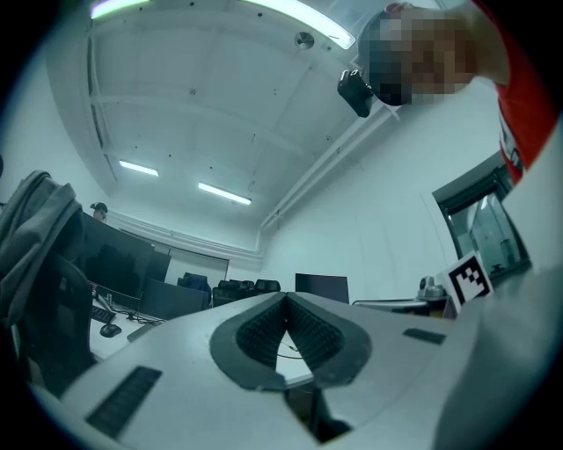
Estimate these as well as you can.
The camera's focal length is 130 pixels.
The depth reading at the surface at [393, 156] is 1.25 m.
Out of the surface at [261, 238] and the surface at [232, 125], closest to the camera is the surface at [232, 125].
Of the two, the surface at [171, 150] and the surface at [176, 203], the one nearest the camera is the surface at [171, 150].
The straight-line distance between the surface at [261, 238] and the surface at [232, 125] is 3.01 m.
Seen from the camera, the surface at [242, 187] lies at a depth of 3.17 m.
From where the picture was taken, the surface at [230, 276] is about 3.40 m away.
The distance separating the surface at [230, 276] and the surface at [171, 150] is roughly 3.45 m.
